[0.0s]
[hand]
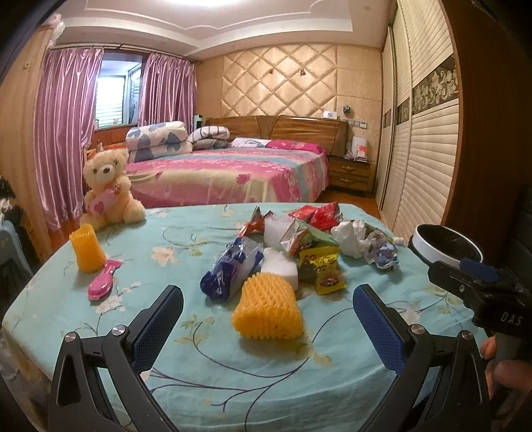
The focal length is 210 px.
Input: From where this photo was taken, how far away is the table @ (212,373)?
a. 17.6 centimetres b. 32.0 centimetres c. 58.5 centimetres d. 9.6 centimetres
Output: a
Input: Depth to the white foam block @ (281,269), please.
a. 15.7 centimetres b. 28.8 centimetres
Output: b
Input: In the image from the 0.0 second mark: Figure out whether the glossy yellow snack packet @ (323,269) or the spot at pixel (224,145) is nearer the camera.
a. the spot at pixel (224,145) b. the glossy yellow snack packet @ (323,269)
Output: b
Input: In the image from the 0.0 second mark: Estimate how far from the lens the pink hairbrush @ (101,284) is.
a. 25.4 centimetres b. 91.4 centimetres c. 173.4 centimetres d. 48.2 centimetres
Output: a
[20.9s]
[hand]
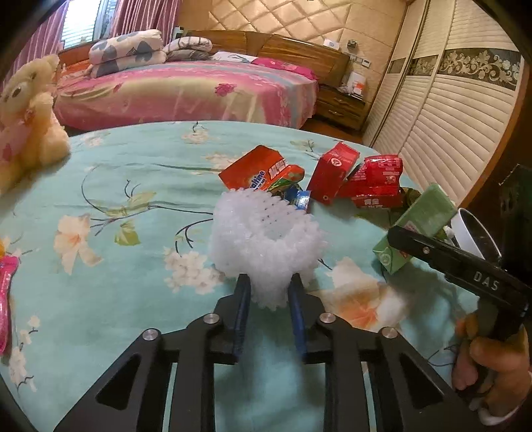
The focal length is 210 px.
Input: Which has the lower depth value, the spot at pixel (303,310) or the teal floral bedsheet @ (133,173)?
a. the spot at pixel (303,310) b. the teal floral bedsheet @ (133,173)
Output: a
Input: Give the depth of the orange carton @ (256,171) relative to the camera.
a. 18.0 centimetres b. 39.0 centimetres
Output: a
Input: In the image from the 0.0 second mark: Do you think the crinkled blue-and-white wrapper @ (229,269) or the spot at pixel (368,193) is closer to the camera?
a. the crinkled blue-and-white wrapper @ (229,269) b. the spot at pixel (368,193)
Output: a
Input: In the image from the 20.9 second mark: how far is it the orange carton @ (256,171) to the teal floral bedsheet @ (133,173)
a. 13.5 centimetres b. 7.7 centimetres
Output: a
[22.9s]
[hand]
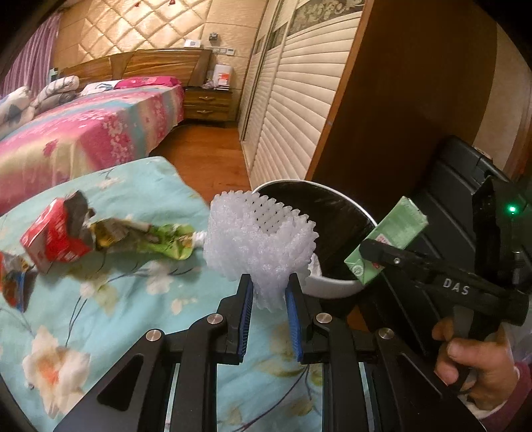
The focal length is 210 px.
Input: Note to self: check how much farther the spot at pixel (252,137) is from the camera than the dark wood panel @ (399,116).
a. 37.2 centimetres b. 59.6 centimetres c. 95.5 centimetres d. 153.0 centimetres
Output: c
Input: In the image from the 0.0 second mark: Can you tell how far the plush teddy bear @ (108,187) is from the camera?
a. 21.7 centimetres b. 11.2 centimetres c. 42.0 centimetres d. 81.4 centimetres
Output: c
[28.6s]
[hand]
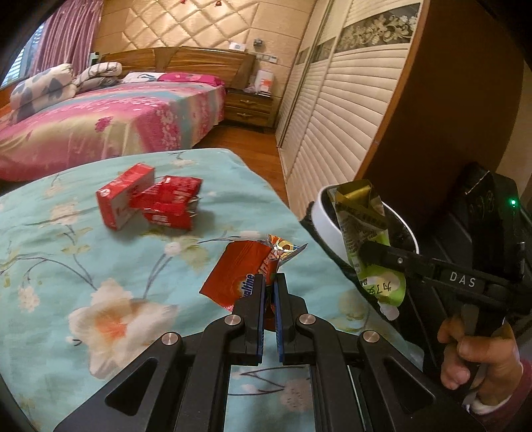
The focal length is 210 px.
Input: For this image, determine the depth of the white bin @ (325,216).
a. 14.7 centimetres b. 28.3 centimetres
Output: b
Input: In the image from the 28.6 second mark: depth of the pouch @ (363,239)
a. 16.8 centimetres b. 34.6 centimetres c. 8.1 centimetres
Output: a
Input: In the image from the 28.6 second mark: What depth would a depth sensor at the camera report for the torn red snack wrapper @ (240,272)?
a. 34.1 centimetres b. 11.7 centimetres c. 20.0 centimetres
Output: b
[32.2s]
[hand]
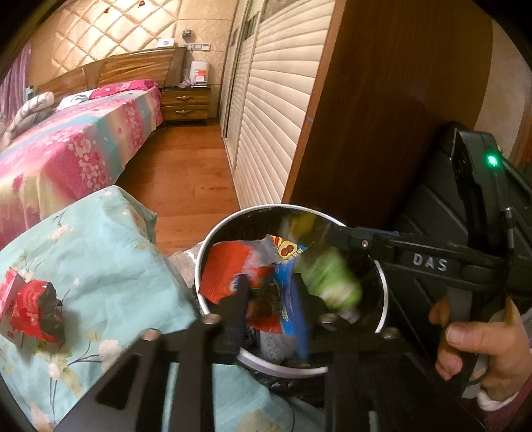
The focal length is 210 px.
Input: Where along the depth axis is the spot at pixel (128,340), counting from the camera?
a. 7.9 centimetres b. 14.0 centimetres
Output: b
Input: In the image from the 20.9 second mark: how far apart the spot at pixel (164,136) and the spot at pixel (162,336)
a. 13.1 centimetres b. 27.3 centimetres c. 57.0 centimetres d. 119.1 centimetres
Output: b
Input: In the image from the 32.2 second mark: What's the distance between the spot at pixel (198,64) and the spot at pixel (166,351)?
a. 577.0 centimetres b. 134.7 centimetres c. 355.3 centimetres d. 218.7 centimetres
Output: d
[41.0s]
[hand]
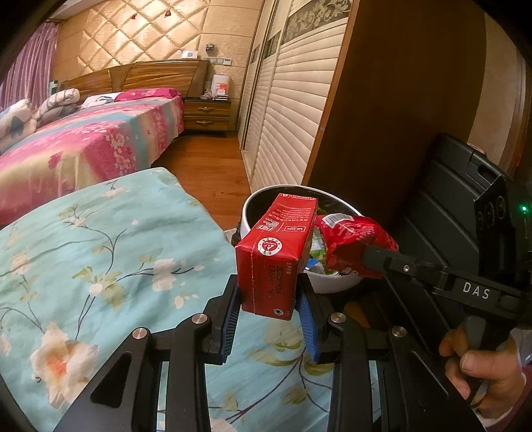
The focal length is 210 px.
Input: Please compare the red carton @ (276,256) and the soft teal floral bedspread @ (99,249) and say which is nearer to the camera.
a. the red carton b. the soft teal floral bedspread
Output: a
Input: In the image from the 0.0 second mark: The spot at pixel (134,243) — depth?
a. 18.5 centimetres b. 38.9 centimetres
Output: b
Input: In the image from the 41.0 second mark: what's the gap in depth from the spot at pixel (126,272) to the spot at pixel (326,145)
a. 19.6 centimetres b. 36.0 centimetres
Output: a
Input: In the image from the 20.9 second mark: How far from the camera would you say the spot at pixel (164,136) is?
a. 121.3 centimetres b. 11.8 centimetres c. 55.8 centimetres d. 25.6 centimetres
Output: d
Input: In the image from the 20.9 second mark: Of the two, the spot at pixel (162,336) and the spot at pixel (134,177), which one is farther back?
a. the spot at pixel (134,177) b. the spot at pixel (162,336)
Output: a
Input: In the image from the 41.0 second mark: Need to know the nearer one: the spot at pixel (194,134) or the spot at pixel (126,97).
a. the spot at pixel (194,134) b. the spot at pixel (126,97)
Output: b
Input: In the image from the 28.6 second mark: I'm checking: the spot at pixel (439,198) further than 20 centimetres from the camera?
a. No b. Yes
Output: b
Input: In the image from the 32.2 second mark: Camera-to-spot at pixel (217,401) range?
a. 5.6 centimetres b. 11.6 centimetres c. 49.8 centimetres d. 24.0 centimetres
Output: b
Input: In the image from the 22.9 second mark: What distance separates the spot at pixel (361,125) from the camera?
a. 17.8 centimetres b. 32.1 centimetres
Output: b
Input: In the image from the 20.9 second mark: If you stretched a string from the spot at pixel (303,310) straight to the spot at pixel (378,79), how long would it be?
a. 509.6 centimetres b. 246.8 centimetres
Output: b
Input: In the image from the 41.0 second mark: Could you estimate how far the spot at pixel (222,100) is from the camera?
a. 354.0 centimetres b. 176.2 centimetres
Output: b
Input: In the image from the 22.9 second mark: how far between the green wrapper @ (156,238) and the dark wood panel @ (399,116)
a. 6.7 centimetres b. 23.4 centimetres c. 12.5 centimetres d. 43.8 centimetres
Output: d
